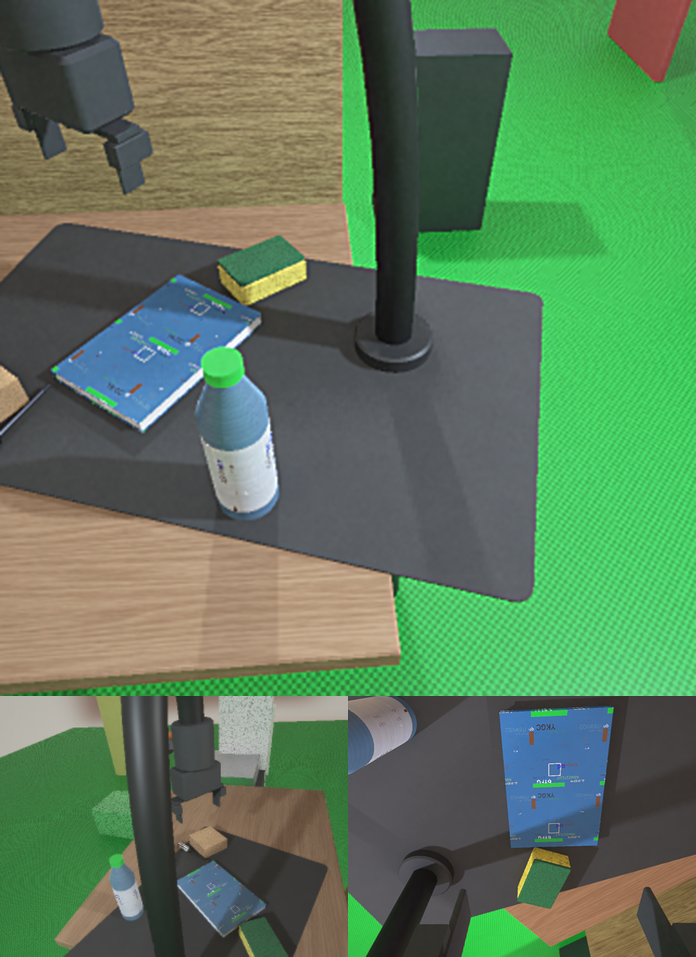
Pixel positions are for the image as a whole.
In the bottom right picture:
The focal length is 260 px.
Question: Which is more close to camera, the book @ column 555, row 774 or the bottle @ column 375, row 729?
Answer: bottle

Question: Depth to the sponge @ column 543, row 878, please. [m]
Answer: 0.415

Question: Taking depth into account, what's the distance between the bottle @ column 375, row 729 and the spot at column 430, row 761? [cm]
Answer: 11.5

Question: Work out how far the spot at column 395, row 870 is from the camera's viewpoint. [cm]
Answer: 46.1

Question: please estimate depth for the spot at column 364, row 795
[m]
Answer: 0.388

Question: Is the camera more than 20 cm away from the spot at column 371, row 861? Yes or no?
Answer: yes

